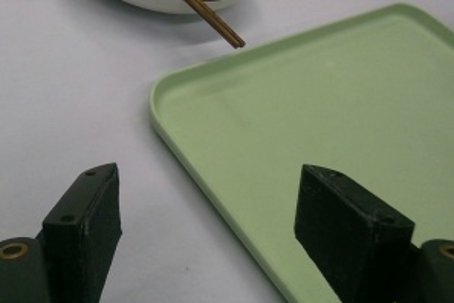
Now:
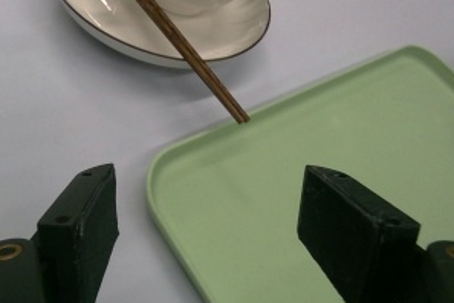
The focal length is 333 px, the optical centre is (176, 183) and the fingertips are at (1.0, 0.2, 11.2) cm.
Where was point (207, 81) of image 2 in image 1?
[202, 14]
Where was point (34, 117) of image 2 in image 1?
[41, 52]
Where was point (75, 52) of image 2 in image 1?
[79, 3]
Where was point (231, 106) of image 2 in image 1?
[226, 32]
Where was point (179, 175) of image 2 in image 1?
[181, 100]
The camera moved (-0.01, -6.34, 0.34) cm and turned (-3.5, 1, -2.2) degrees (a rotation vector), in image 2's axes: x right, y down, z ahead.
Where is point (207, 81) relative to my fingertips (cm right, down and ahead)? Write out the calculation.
Match in image 1: (202, 14)
Lens distortion: small
Without the rotation = (202, 14) rotated by (3.5, -1, 2.2) degrees = (204, -11)
Disparity in y = -11 - 81 = -92 px
Pixels from centre = -11 - 183 = -194 px
Depth = (focal length * move down - pixels from centre * move ahead) / disparity = (333 * (-6.34) - (-194) * 0.34) / (-92) = (-2111.22 - (-65.96)) / (-92) = -2045.26 / (-92) = 22.2 cm
Right of the camera = (x - centre x) * depth / focal length = (207 - 176) * 22.2 / 333 = 2.1 cm
Down from the camera = (y - centre y) * depth / focal length = (81 - 183) * 22.2 / 333 = -6.8 cm
Offset = (right, down, depth) - fingertips = (2.1, -6.8, 22.2) - (1.0, 0.2, 11.2) = (1.1, -7.0, 11.0) cm
Would closing now pinch that exact spot? no
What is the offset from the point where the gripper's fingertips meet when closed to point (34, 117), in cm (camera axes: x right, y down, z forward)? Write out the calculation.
Match in image 1: (41, 52)
Lens distortion: small
Without the rotation = (41, 52) rotated by (3.5, -1, 2.2) degrees = (36, 21)
Disparity in y = 21 - 117 = -96 px
Pixels from centre = 21 - 183 = -162 px
Depth = (focal length * move down - pixels from centre * move ahead) / disparity = (333 * (-6.34) - (-162) * 0.34) / (-96) = (-2111.22 - (-55.08)) / (-96) = -2056.14 / (-96) = 21.4 cm
Right of the camera = (x - centre x) * depth / focal length = (34 - 176) * 21.4 / 333 = -9.1 cm
Down from the camera = (y - centre y) * depth / focal length = (117 - 183) * 21.4 / 333 = -4.2 cm
Offset = (right, down, depth) - fingertips = (-9.1, -4.2, 21.4) - (1.0, 0.2, 11.2) = (-10.1, -4.4, 10.2) cm
Would closing now pinch that exact spot? no
